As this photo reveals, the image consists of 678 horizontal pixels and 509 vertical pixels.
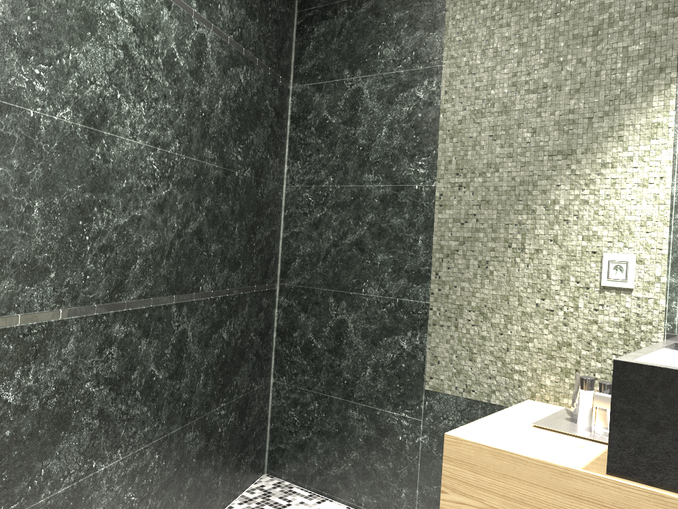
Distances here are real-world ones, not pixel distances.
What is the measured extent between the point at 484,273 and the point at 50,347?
1616 mm

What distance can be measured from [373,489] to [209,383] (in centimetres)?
95

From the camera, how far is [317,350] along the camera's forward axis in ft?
10.6

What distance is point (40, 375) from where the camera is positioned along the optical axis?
1.83 m

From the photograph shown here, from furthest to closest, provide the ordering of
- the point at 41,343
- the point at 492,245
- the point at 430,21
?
the point at 430,21 → the point at 492,245 → the point at 41,343

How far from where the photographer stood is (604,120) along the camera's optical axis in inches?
86.4

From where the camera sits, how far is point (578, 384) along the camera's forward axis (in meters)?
2.12

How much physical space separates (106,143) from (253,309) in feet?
4.40

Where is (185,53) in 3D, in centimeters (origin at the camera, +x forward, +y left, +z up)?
(241, 58, 78)

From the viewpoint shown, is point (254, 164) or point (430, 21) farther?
point (254, 164)

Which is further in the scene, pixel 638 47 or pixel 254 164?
pixel 254 164

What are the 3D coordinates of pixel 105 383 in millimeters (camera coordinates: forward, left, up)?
(2103, 757, -424)

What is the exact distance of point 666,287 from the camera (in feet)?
6.64

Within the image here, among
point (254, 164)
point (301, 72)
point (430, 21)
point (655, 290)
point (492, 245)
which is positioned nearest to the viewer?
point (655, 290)

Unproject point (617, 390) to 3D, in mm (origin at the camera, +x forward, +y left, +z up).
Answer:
(1560, -767, -380)

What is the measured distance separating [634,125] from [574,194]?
0.35 m

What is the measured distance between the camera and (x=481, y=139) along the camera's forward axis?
2574 mm

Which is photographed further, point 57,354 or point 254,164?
point 254,164

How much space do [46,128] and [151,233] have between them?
58 cm

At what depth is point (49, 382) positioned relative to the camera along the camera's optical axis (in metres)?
1.87

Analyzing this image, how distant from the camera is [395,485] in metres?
2.84

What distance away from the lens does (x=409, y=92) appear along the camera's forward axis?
2.86m

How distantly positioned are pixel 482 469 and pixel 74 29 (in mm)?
1788
